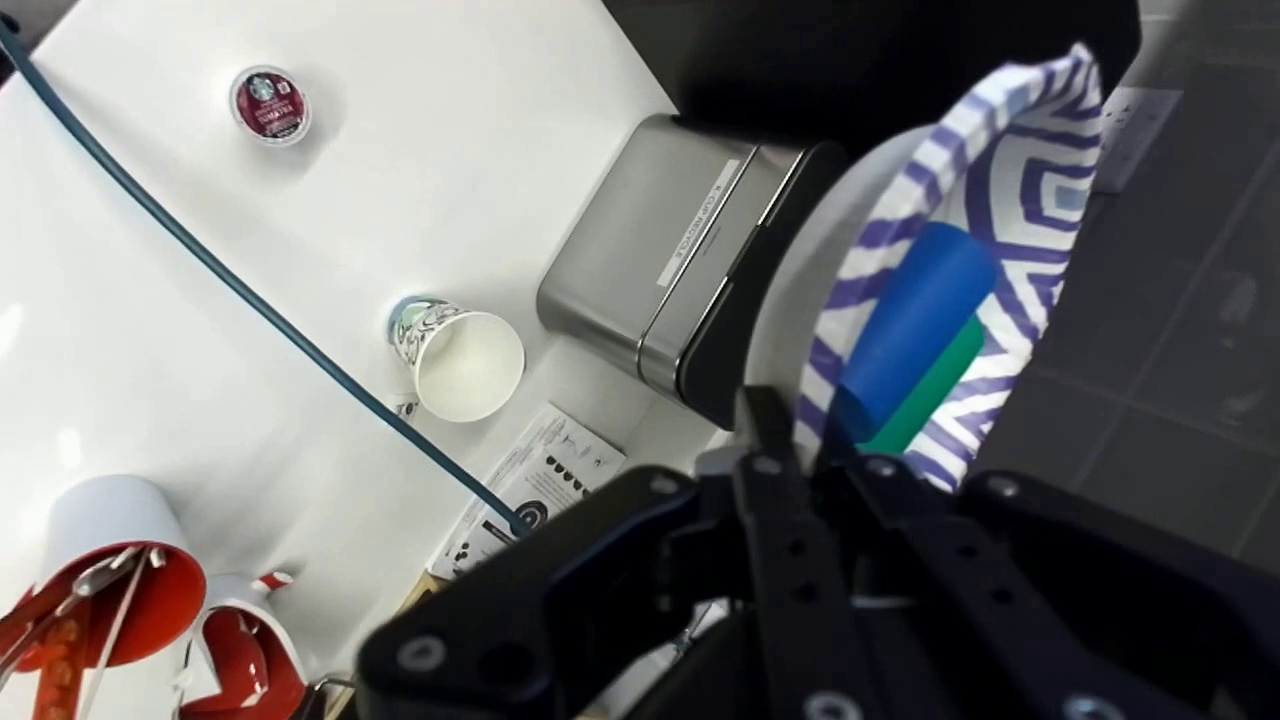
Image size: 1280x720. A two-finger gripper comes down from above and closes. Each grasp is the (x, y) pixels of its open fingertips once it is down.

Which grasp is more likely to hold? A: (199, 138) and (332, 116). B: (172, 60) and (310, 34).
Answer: A

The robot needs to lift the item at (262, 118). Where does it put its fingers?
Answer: [[252, 153], [271, 51]]

